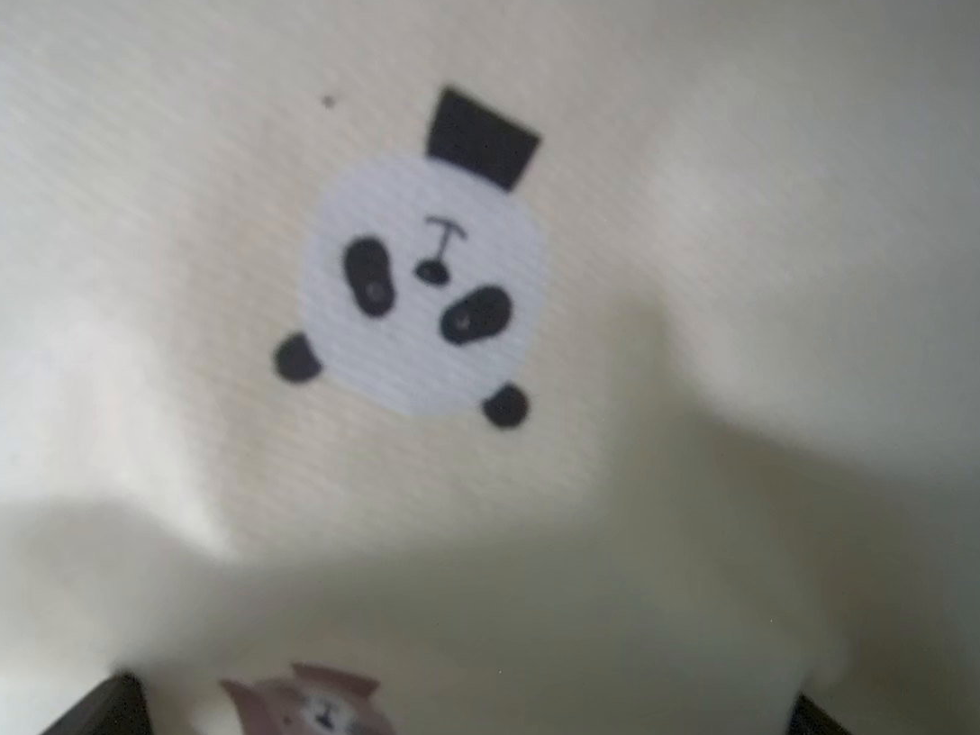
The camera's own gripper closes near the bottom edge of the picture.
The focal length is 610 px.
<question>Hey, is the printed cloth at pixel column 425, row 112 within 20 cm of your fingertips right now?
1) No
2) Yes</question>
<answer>2</answer>
